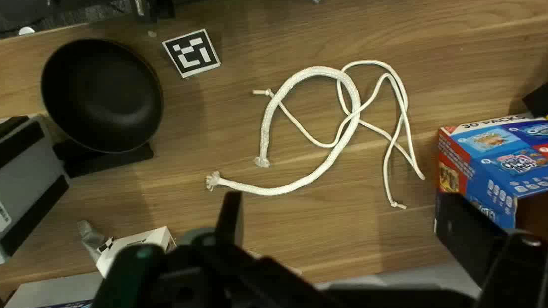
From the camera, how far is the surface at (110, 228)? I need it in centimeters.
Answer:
That's 72.6 centimeters.
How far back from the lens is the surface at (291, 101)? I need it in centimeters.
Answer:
Estimated at 61.4 centimeters.
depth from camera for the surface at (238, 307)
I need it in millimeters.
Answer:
Looks like 95 millimeters.
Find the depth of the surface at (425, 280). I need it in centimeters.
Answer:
Around 79.9 centimeters.
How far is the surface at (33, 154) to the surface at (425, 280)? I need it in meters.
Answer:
approx 0.791 meters
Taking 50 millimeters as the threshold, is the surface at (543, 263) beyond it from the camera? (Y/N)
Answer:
Y
